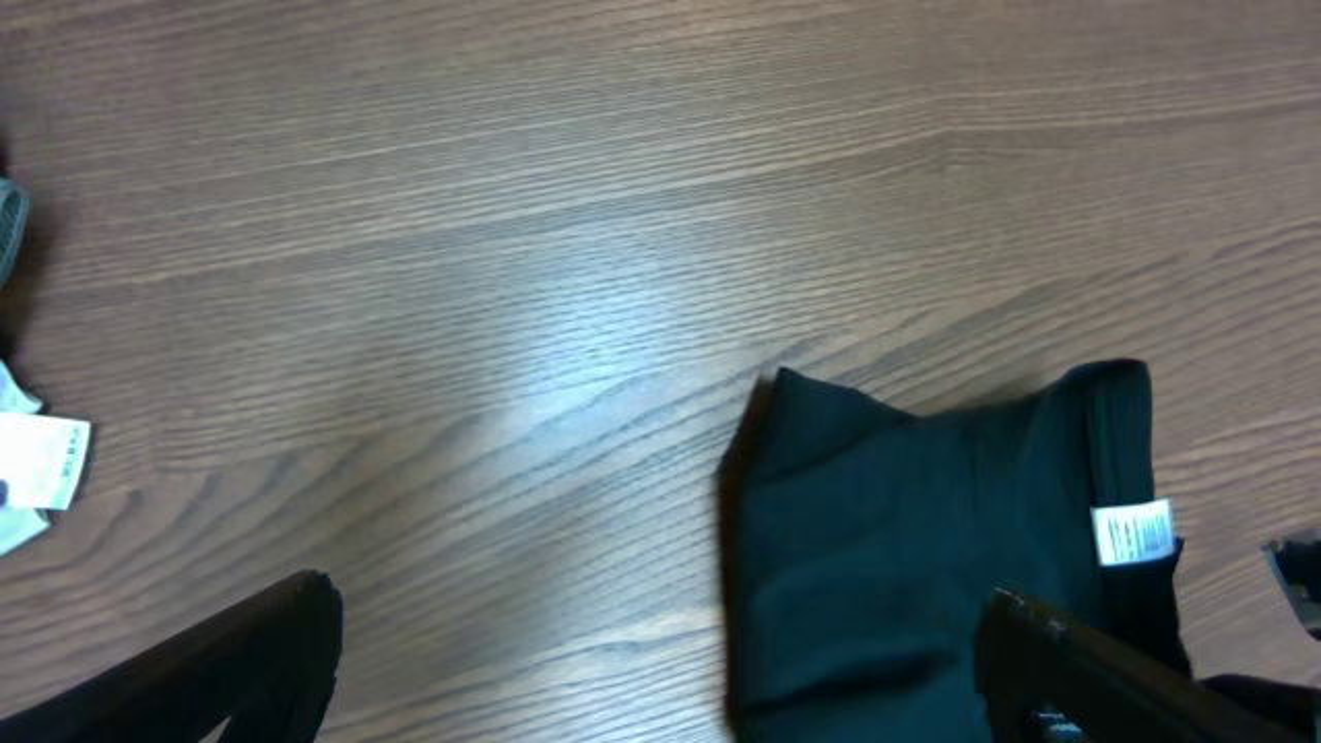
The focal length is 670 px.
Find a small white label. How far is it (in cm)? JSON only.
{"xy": [1136, 527], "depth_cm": 38.9}
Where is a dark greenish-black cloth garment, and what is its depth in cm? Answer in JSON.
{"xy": [905, 512], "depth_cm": 36.4}
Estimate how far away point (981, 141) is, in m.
0.408
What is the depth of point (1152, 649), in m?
0.399
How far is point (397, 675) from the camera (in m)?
0.307
